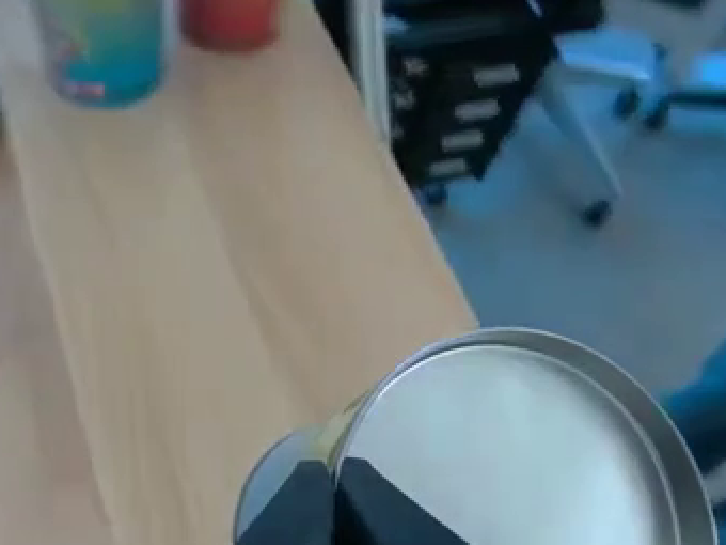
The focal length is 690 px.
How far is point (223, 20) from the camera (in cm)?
40.0
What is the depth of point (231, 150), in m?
0.379
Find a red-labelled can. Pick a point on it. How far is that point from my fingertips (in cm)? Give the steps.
Where the fingertips would meet: at (328, 492), depth ≈ 11.0 cm
Red-labelled can: at (212, 22), depth ≈ 40.1 cm
Ahead = object depth − fingertip depth = 40.1 − 11.0 = 29.1 cm
Right of the fingertips ≈ -4.1 cm
Down from the fingertips ≈ -22.2 cm
Total distance = √(ahead² + right² + down²) = √(29.1² + (-4.1)² + (-22.2)²) = 36.8 cm
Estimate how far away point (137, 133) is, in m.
0.378
